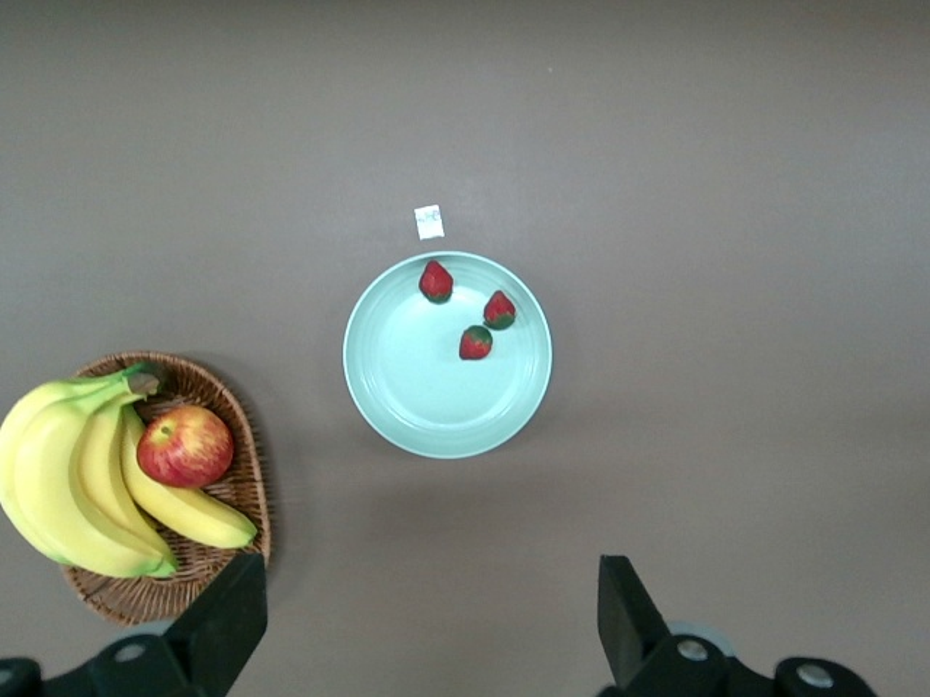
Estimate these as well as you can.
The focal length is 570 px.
* **hand move to the small tag:** Left 3 centimetres / up 16 centimetres / forward 40 centimetres
* **the red strawberry near [475, 341] depth value:** 53 centimetres
* **the plate near [441, 405] along-axis distance ahead of gripper:** 39 centimetres
